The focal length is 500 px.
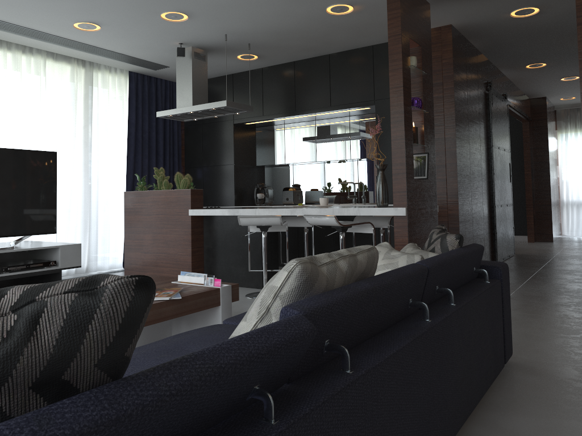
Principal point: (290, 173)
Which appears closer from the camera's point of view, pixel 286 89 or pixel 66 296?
pixel 66 296

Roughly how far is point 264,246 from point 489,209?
9.95ft

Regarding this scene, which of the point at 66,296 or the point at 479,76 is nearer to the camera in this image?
the point at 66,296

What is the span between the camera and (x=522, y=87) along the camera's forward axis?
806 centimetres

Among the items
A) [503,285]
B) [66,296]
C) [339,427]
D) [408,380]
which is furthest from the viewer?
[503,285]

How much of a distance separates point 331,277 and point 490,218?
5.27 metres

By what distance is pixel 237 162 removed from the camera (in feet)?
22.2

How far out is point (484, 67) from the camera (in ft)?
20.1

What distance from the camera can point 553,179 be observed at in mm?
9177

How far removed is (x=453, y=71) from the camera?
498cm

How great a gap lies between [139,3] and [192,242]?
7.48 ft

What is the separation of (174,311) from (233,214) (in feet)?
6.92

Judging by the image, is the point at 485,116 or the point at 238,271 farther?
the point at 485,116

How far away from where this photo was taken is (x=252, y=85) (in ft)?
21.6

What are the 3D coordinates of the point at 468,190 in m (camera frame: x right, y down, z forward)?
(1.86, 0.18, 5.25)

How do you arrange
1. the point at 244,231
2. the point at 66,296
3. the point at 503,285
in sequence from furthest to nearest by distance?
1. the point at 244,231
2. the point at 503,285
3. the point at 66,296

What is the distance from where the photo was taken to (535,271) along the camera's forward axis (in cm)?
544

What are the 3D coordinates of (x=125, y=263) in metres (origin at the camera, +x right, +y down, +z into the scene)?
(-1.83, 0.99, 5.55)

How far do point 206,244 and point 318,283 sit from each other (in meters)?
4.04

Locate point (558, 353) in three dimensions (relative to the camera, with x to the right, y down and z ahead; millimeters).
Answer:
(1403, 947, 2629)

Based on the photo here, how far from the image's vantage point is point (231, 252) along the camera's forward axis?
4.93 meters

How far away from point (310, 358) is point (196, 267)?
13.4 ft

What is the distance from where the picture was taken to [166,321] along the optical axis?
9.98 ft
